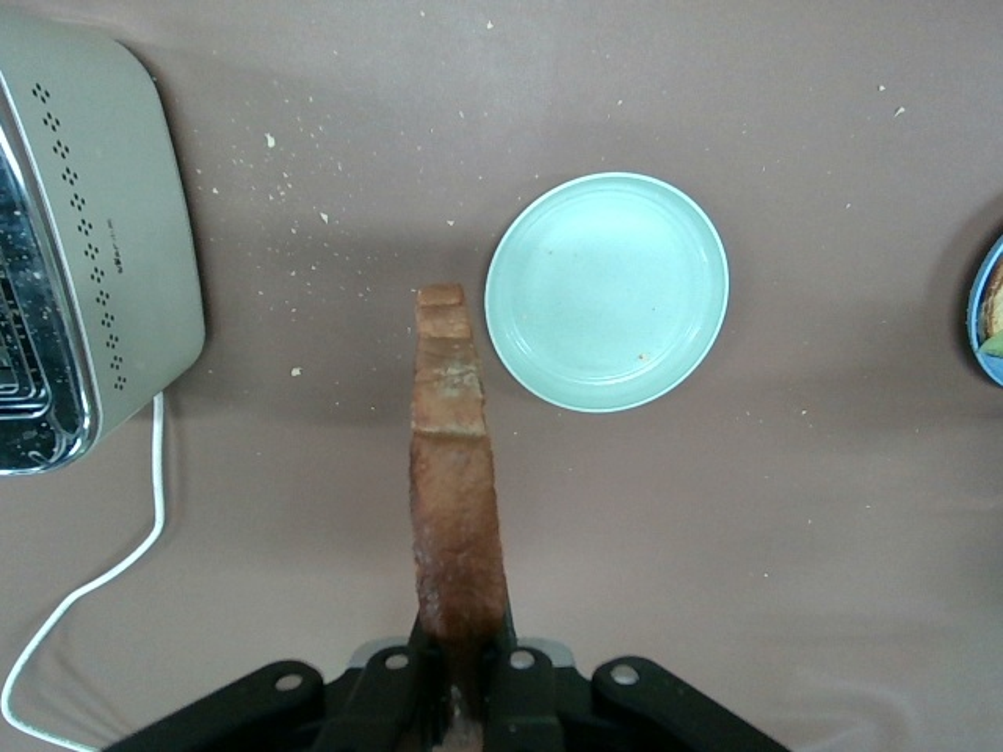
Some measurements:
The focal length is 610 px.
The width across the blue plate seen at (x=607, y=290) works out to 19.7 cm.
